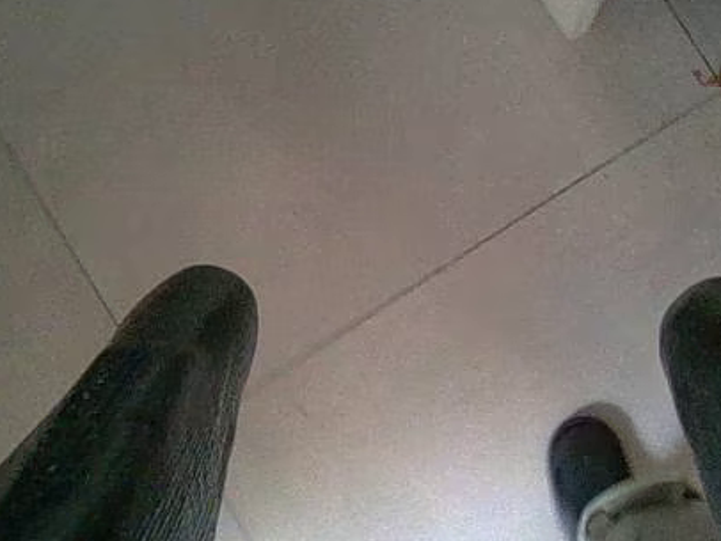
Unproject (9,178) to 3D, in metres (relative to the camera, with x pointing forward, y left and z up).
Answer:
(0.731, 0.341, 0.090)

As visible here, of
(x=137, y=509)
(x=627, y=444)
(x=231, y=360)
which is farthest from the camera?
(x=627, y=444)

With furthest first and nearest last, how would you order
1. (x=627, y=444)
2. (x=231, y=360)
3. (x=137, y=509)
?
1. (x=627, y=444)
2. (x=231, y=360)
3. (x=137, y=509)

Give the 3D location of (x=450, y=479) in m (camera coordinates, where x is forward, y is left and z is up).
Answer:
(0.638, -0.081, -0.187)

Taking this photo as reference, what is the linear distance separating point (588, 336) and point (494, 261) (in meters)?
0.105

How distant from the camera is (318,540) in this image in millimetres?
658

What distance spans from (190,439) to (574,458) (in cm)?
58.2

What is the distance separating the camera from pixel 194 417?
0.077 metres

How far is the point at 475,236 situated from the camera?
64.0 centimetres

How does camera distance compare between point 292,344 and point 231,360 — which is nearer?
point 231,360

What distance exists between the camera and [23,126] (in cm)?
73.1

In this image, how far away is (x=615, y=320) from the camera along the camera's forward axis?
0.619 metres

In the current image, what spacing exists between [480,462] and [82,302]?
15.89 inches

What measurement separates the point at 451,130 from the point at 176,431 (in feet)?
1.969

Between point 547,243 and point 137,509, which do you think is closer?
point 137,509

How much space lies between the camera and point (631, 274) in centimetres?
61.8

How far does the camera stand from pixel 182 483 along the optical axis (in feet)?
0.240

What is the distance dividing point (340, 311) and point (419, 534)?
21.4cm

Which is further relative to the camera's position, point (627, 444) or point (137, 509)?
point (627, 444)

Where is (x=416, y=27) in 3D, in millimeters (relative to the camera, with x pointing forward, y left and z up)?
(650, -51, 218)

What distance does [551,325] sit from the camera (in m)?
0.627

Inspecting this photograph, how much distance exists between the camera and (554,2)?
1.980ft

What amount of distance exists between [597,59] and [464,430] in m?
0.349
